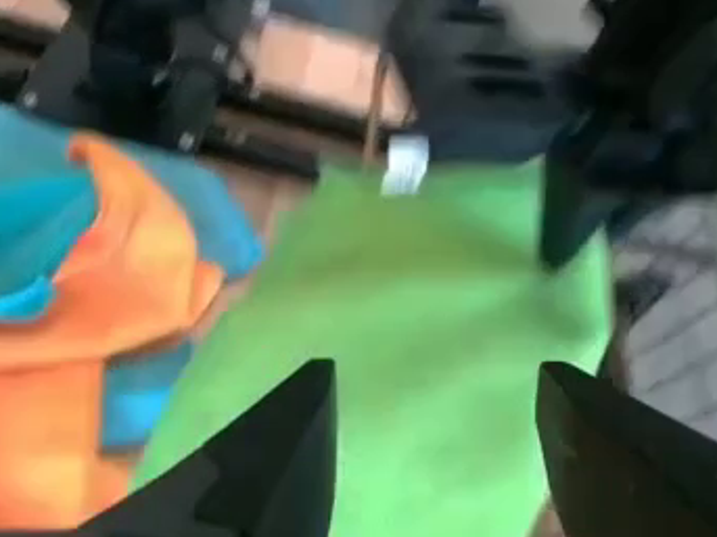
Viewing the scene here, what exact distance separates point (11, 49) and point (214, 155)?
166mm

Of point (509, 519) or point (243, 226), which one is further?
point (243, 226)

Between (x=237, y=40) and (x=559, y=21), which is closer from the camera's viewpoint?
(x=237, y=40)

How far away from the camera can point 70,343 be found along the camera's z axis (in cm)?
36.2

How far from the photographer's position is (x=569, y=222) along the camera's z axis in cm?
24.3

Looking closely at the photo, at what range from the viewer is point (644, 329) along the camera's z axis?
50.4 centimetres

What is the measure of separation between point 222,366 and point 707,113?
18.4 centimetres

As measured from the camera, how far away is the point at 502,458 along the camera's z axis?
0.250 m

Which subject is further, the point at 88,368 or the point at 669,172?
the point at 88,368

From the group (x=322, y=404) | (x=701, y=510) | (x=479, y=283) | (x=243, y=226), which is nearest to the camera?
(x=701, y=510)

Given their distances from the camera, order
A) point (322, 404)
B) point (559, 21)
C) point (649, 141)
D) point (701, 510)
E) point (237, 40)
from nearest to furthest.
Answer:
point (701, 510)
point (322, 404)
point (649, 141)
point (237, 40)
point (559, 21)

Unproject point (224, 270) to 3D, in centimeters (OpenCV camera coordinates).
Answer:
(-8.6, 0.1, 43.3)

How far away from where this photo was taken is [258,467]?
7.0 cm

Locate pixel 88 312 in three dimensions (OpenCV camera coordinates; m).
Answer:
(-0.152, 0.025, 0.379)

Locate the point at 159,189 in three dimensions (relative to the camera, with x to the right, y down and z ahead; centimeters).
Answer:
(-11.4, -4.5, 38.8)

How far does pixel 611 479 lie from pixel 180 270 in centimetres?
35.3

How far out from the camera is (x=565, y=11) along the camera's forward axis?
2.206 meters

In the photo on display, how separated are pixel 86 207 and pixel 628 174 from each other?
0.272m

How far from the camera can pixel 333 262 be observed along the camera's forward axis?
0.937 ft

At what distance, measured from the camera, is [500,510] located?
0.798ft

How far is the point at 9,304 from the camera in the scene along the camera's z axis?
328 mm

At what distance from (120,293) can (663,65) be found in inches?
12.22

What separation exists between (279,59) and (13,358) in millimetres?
349
